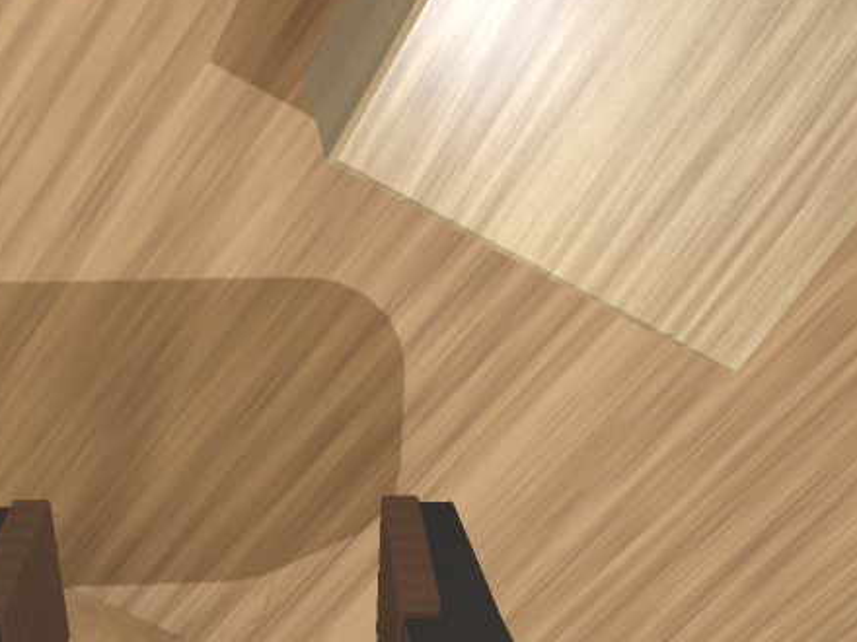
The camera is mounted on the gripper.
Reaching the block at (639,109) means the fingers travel 51 mm to the right, 65 mm up and 1 mm forward.
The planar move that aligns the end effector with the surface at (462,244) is 44 mm to the right and 26 mm up.
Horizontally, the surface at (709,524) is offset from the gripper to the right.
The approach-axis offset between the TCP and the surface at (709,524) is 63 mm.
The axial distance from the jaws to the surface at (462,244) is 62 mm.
